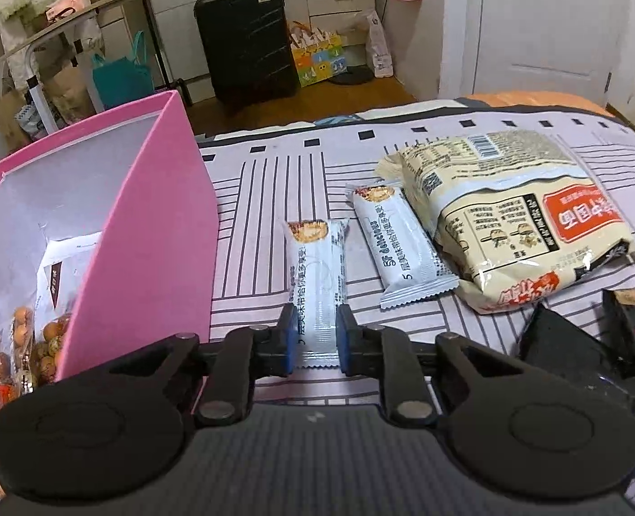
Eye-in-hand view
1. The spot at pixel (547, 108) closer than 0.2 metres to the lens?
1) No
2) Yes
1
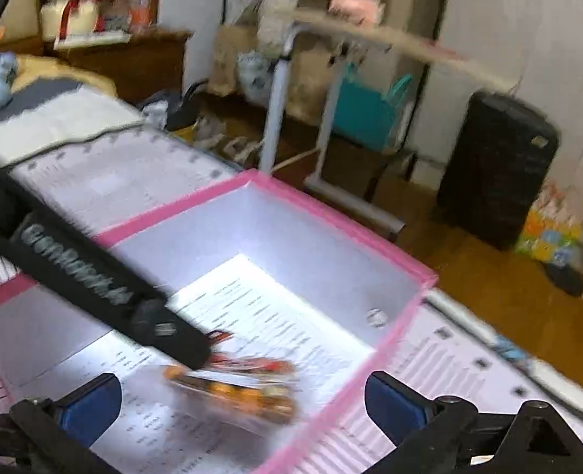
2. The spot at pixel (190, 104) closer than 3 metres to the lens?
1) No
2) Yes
2
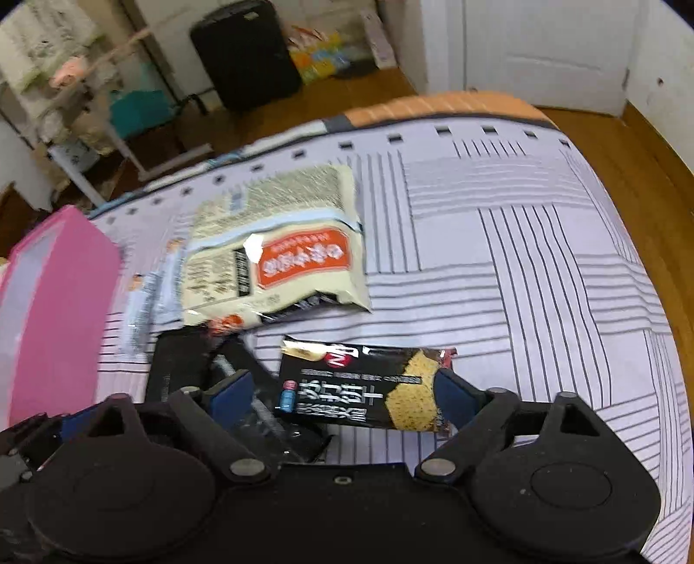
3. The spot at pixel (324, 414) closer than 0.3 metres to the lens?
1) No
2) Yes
2
